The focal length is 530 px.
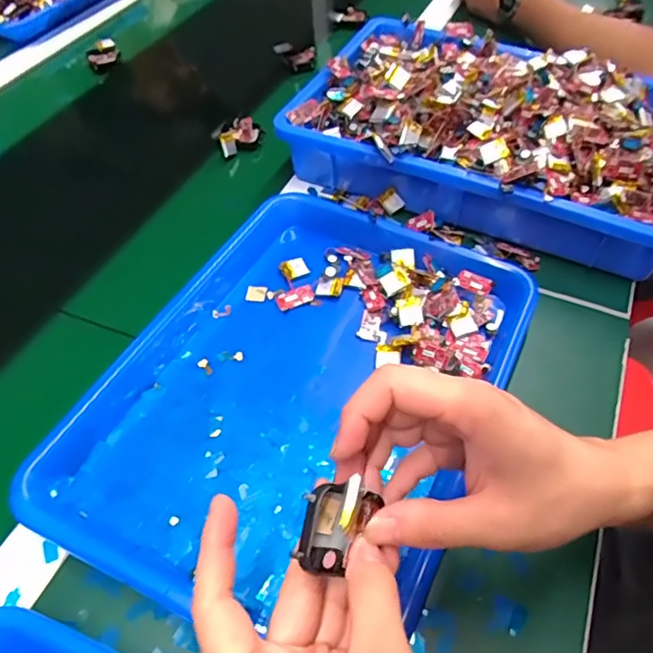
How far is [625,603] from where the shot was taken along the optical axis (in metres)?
0.404

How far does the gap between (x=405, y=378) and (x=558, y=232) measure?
11.39 inches

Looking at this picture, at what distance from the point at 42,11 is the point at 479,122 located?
0.590m

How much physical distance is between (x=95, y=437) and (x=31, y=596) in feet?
0.320

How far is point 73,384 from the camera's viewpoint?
99.1 cm

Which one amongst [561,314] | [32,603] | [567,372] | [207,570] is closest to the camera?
[207,570]

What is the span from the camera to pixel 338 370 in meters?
0.400

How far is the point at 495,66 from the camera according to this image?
0.535m

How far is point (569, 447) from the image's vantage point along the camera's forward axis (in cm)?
23.3

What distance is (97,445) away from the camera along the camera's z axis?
36.4 centimetres

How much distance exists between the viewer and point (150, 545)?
32.4cm

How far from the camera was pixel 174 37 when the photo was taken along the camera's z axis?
122.0 cm

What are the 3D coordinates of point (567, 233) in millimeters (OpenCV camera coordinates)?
(204, -78, 443)

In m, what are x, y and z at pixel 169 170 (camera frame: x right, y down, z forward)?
(-0.430, -0.430, 1.547)

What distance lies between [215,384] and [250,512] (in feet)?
0.335

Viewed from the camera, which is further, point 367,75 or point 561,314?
point 367,75

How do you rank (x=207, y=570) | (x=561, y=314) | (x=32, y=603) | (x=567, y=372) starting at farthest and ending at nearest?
(x=561, y=314) > (x=567, y=372) > (x=32, y=603) > (x=207, y=570)

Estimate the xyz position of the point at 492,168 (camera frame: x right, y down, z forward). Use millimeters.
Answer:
(140, -132, 446)

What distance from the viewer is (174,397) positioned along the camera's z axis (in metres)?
0.391

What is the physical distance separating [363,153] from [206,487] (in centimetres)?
30.6

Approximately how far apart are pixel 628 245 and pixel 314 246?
26.2 centimetres

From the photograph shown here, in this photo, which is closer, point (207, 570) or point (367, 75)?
point (207, 570)

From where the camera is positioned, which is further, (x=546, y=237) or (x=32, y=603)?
(x=546, y=237)
